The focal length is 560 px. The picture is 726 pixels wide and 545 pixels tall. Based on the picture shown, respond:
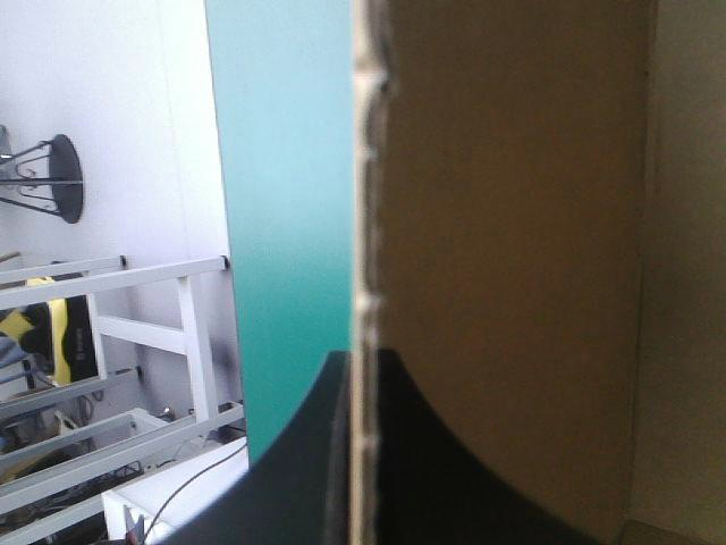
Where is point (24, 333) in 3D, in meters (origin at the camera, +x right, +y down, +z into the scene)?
(-1.814, 0.481, 3.078)

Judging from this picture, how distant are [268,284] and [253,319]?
52 millimetres

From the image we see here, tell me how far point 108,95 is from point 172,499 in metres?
1.880

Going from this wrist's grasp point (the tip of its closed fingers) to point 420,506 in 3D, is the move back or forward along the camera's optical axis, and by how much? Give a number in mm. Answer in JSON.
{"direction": "back", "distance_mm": 55}

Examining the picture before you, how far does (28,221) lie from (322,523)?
4212 mm

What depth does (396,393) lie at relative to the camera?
96 mm

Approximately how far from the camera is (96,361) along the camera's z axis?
9.918 ft

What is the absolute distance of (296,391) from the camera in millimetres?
518

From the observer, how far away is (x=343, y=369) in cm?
10.5

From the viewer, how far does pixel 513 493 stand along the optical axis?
0.069 meters

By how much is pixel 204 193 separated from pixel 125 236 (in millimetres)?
779

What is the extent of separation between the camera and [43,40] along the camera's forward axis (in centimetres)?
305.9

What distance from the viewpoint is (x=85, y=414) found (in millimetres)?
3315

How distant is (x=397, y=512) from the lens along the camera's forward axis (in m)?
0.064

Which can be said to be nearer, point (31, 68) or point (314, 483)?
point (314, 483)

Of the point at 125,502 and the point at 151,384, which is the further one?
the point at 151,384

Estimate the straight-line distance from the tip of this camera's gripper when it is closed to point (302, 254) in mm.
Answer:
367

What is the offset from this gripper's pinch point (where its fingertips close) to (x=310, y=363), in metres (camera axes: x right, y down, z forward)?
(-0.045, 0.074, 0.377)

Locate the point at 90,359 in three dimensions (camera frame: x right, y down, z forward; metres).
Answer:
(-1.473, 0.630, 3.106)

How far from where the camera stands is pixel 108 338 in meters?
2.947

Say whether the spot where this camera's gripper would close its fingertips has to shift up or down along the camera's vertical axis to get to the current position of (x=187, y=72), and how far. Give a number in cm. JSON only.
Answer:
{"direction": "up", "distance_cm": 67.7}

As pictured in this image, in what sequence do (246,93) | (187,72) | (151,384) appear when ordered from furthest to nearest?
(151,384) > (187,72) > (246,93)

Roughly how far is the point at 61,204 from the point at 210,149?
1558 millimetres

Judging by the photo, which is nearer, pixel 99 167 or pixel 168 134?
pixel 168 134

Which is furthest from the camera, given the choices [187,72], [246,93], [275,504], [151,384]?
[151,384]

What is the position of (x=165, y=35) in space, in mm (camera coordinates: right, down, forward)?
(-748, -808, 2187)

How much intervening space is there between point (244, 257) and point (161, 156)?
1955 millimetres
